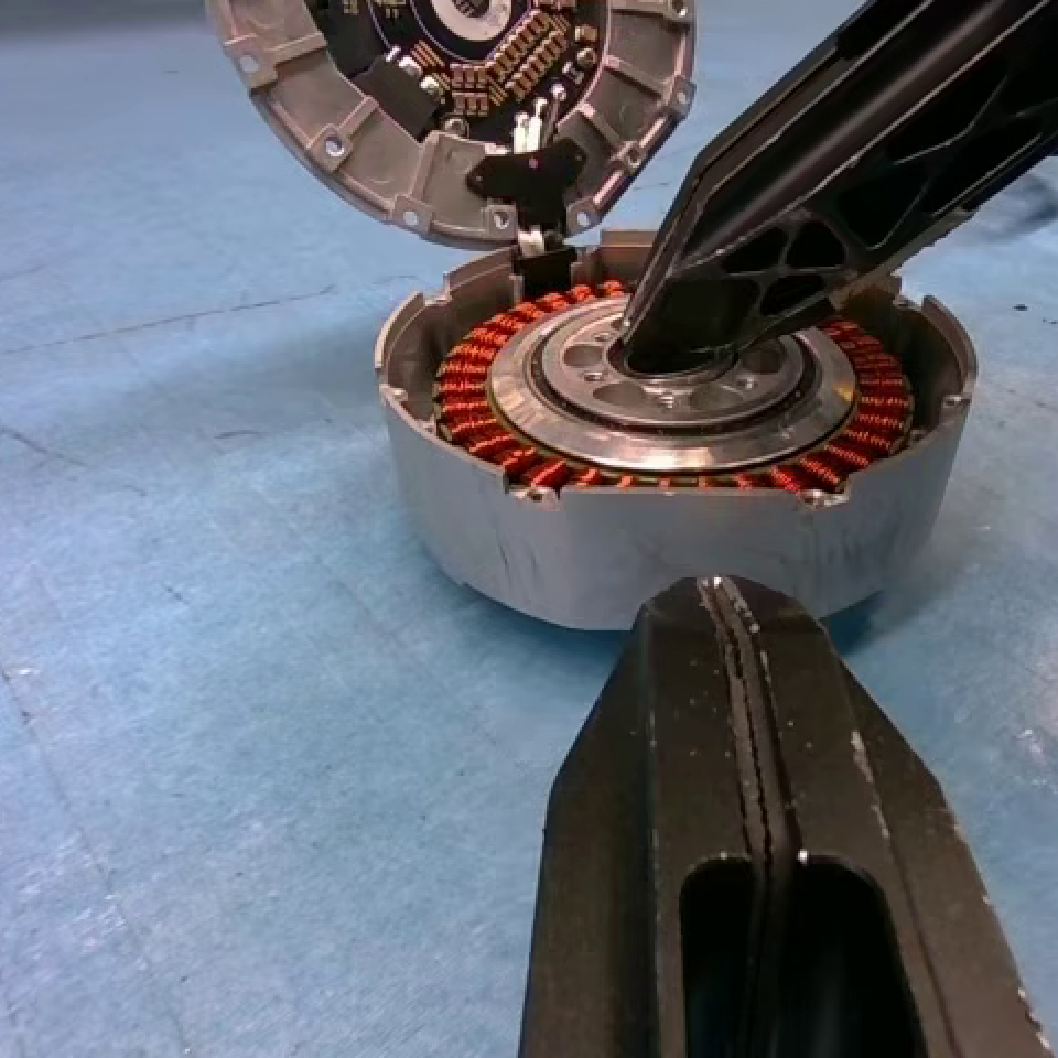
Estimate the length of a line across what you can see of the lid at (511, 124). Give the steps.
Physical size ≈ 7.9 cm
Endpoints: (270, 124), (675, 124)
Size in pixels = 675 - 270 = 405 px
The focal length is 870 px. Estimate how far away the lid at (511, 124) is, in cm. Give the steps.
Distance = focal length · physical size / size in pixels = 870 · 7.9 / 405 = 17.0 cm
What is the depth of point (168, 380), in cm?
18.8
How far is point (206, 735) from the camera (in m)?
0.118
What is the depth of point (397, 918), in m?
0.100
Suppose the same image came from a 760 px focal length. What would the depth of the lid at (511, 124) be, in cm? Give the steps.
Distance = focal length · physical size / size in pixels = 760 · 7.9 / 405 = 14.8 cm
